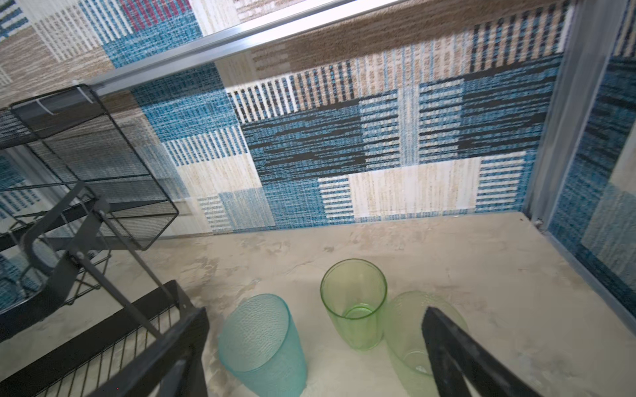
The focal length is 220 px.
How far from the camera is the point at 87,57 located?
1.458ft

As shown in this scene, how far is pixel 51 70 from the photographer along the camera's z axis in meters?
0.47

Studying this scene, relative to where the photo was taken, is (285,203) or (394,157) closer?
(394,157)

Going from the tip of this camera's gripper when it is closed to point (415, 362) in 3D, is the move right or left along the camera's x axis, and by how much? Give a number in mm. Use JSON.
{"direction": "right", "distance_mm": 128}

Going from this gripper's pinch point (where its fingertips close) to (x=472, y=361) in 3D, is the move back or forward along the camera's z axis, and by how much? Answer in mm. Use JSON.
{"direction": "back", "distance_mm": 27}

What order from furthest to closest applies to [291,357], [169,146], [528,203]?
[169,146] > [528,203] > [291,357]

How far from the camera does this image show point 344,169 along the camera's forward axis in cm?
49.0

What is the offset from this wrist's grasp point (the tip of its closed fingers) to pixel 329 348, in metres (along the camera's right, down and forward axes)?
(0.022, 0.152, 0.222)

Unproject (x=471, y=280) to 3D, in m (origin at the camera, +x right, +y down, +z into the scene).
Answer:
(0.244, 0.122, 0.346)

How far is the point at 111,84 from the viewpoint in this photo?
1.345 ft

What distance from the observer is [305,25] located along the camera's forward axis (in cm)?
29.8

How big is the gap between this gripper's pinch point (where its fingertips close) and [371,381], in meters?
0.25

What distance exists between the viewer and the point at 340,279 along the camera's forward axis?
32.0cm

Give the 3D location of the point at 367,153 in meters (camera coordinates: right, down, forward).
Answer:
(0.110, -0.082, 0.463)

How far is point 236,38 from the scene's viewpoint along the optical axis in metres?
0.33

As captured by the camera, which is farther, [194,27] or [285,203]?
[285,203]

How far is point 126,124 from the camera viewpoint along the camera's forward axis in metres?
0.52

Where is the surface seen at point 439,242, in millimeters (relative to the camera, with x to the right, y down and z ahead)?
(232, 82, 416)

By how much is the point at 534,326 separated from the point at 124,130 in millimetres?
825

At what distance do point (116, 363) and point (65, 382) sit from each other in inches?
2.86

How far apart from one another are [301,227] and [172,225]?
0.40 m

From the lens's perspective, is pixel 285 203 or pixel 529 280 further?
pixel 285 203

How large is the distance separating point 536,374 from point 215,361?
0.41 metres

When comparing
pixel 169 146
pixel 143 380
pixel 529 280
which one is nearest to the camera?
pixel 143 380

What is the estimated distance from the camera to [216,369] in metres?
0.33

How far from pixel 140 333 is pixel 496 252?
630 mm

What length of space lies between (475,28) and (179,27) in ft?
1.59
